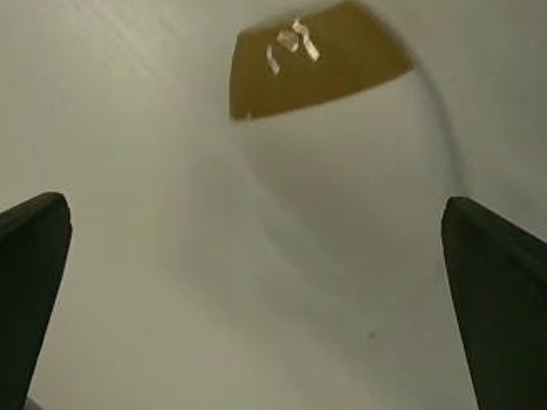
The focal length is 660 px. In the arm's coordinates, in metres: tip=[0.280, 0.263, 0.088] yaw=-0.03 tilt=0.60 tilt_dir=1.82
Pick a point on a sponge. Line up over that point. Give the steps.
Sponge: at (314, 64)
Where the gripper would land: (299, 127)
Offset right in the picture ≈ 0.005 m
Offset up in the picture ≈ 0.022 m
Picture right, in the arm's axes = (cos(yaw), sin(yaw)) = (cos(-0.03), sin(-0.03)) = (1.000, -0.030)
Picture up, in the arm's axes = (-sin(yaw), cos(yaw)) = (0.030, 1.000)
Move = offset right × picture right + offset up × picture up = 0.005 × (1.000, -0.030) + 0.022 × (0.030, 1.000) = (0.006, 0.022) m
Goal = tip + move = (0.280, 0.263) + (0.006, 0.022) = (0.286, 0.285) m
Length of the move = √(0.006² + 0.022²) = 0.023 m
Lined up already (within 0.02 m)? 0.023 ≥ 0.02, so no
